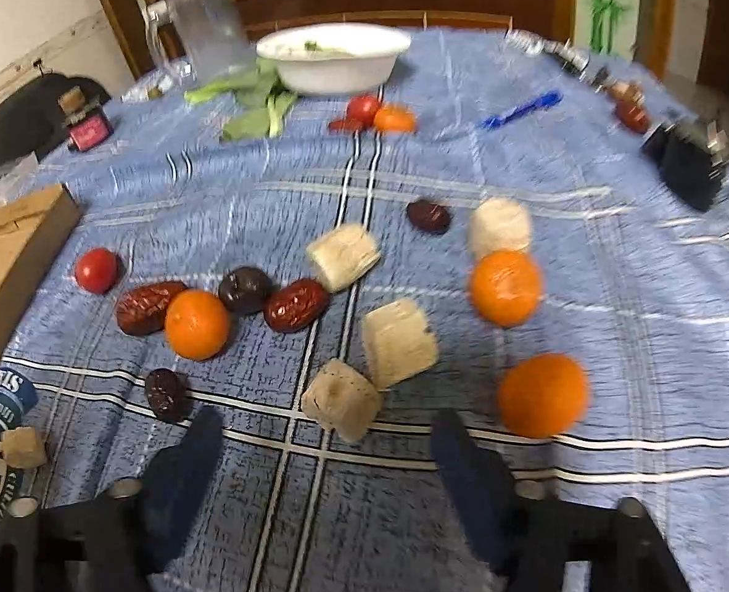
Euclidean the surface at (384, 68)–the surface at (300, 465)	332 mm
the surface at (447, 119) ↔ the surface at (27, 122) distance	1327 mm
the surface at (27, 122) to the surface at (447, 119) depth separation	490 mm
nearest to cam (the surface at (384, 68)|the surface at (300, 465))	the surface at (300, 465)
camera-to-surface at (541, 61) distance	367 mm
